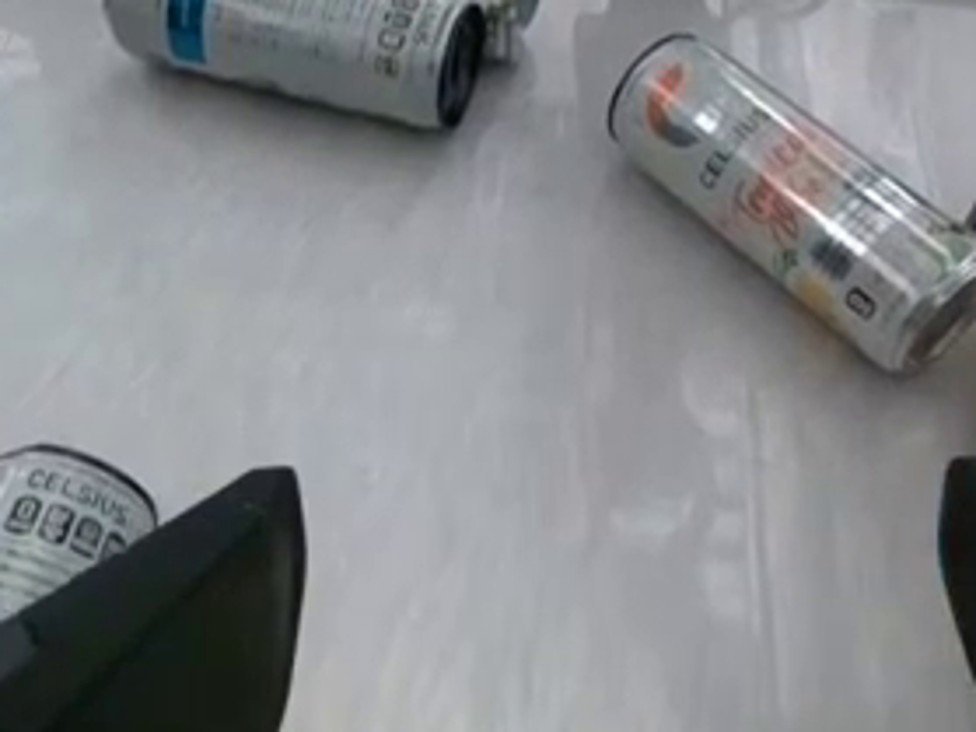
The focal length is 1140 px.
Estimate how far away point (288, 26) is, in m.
0.46
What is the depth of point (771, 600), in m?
0.36
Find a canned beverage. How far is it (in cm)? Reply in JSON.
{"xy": [879, 260], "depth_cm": 39.0}
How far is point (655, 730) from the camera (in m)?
0.33
